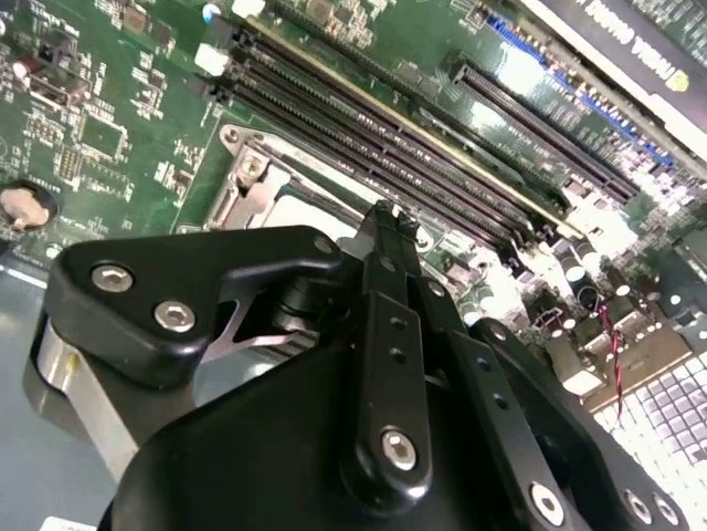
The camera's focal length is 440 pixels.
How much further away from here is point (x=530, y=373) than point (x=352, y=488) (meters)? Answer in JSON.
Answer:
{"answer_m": 0.044}
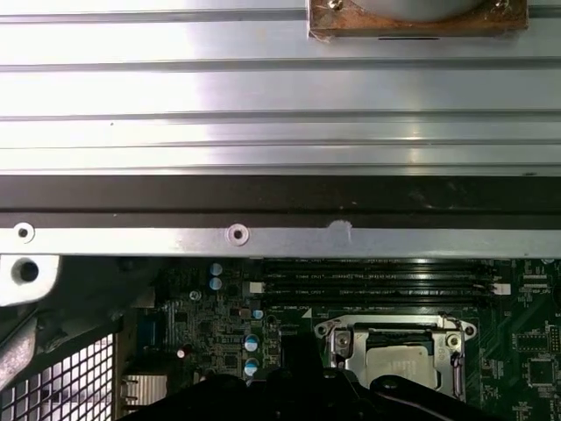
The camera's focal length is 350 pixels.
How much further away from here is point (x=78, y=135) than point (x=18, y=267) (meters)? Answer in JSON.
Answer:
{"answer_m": 0.174}
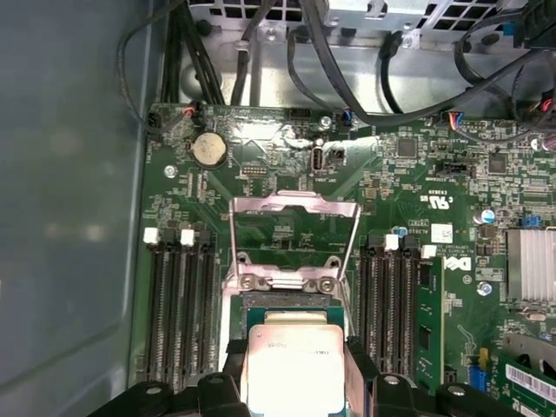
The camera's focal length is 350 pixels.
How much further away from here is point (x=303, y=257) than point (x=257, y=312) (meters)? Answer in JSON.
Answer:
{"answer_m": 0.051}
